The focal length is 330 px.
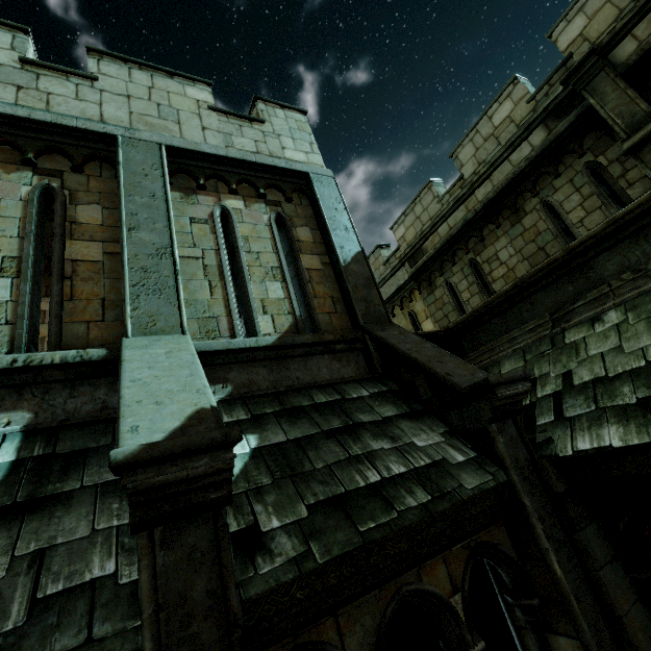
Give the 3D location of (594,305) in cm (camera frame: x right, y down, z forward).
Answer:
(334, -25, 415)

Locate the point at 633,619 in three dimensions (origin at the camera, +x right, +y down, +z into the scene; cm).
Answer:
(274, 261, 295)

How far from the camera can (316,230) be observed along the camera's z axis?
20.4 ft

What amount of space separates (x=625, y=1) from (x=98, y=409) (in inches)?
422

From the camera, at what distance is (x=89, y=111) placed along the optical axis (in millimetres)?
4997

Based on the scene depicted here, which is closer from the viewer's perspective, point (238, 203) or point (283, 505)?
point (283, 505)

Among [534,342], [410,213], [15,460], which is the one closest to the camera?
[15,460]

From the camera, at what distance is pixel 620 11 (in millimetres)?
6240

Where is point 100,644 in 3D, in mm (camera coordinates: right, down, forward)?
(-1182, 1675, 1734)

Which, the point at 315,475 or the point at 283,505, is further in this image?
the point at 315,475

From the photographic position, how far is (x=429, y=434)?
382cm

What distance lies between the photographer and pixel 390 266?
12.2 m

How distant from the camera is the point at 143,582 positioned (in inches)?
71.5

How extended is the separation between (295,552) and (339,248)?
4619 millimetres

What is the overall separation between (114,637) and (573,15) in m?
11.4

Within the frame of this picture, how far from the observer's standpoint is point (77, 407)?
11.0 feet

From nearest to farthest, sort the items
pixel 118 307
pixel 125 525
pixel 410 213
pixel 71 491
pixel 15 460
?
pixel 125 525, pixel 71 491, pixel 15 460, pixel 118 307, pixel 410 213

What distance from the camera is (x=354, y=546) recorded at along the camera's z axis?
2436 mm

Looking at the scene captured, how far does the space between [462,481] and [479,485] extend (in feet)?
0.51

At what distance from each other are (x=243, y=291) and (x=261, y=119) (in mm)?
4061

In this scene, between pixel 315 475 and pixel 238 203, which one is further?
pixel 238 203

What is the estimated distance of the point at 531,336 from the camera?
4723 millimetres

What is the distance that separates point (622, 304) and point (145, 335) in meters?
5.41
